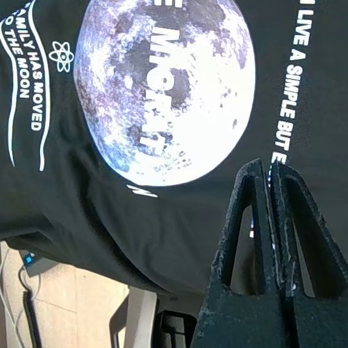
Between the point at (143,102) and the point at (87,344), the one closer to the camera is the point at (143,102).
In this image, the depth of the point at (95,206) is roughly 309 millimeters.
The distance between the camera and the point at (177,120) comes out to 254 millimeters.
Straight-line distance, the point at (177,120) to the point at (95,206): 100 millimeters.
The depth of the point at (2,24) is 316 millimeters.
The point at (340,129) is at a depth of 196 millimeters.
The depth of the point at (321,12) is 193 millimeters.
